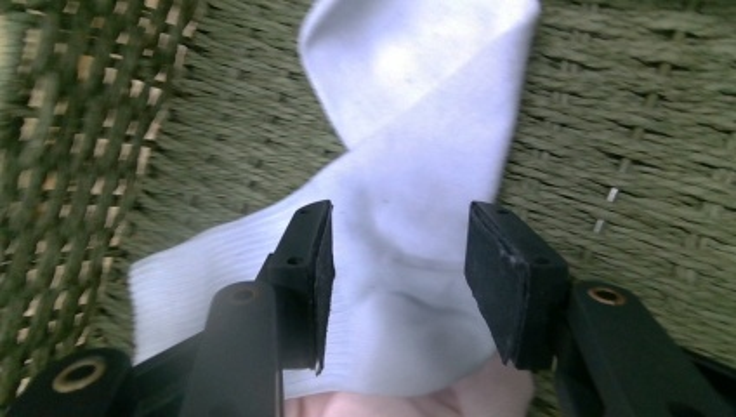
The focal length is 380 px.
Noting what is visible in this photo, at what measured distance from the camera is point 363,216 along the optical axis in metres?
0.14

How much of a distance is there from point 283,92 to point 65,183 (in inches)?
3.59

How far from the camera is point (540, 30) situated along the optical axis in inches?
5.09

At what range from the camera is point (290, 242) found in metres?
0.08

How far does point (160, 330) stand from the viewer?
151mm

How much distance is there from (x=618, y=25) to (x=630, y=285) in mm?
85

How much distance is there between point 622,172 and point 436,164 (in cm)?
5.9

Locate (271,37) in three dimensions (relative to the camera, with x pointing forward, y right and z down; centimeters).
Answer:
(16.2, -4.1, -7.3)

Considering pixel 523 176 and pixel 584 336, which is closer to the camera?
pixel 584 336

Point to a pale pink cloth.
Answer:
[417,405]

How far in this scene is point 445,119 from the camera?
0.422 feet

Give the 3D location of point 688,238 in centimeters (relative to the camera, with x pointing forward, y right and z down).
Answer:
(11.5, 9.8, 1.0)

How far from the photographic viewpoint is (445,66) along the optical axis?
13.0 centimetres

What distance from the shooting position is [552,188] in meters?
0.13

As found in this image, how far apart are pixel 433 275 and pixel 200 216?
0.11m

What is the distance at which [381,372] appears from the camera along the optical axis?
0.12 meters

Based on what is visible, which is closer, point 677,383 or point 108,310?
point 677,383

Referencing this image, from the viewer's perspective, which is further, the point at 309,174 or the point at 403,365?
the point at 309,174

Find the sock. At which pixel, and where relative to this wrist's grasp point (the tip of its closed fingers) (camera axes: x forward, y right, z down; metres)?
(408,112), offset (0.021, 0.006, -0.040)
